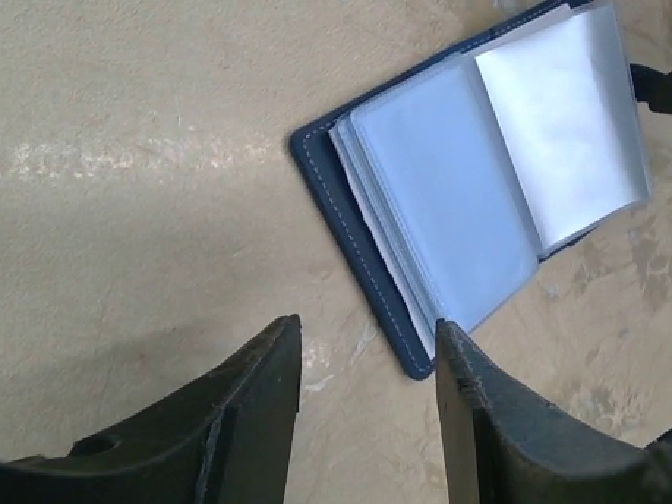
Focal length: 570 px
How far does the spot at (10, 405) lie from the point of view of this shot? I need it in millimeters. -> I'd say 153 millimeters.
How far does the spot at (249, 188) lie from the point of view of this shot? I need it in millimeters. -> I'd say 183 millimeters.
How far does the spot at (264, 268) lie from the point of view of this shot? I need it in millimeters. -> I'd say 186 millimeters.
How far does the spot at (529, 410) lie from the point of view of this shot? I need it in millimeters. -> I'd say 85 millimeters.
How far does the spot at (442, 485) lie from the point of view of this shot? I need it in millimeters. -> I'd say 230 millimeters.
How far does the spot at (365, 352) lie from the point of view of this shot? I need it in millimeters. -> I'd say 208 millimeters.
